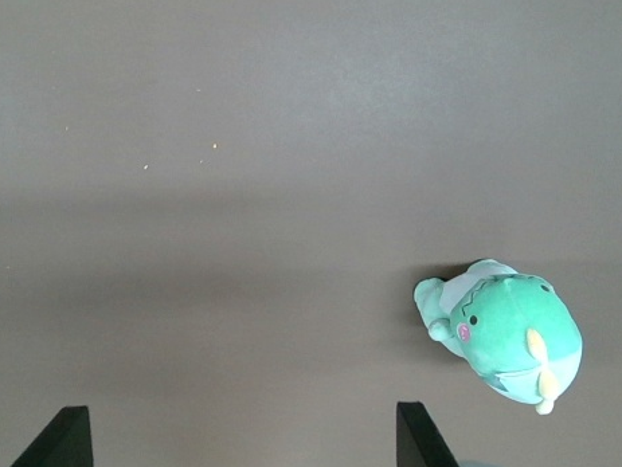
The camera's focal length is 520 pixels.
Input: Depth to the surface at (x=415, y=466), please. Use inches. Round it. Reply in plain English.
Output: Looking through the camera, the surface at (x=415, y=466) is about 5 in away.
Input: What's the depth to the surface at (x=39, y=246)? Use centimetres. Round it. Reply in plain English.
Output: The surface at (x=39, y=246) appears at a camera distance of 59 cm.
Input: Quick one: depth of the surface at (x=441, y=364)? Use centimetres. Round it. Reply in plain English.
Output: Measured from the camera, the surface at (x=441, y=364) is 63 cm away.
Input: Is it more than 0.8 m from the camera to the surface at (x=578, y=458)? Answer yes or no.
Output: no
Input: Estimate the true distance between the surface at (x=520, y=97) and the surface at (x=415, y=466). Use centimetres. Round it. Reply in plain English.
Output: From the surface at (x=520, y=97) to the surface at (x=415, y=466) it is 53 cm.
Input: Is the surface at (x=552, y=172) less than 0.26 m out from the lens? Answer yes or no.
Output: no
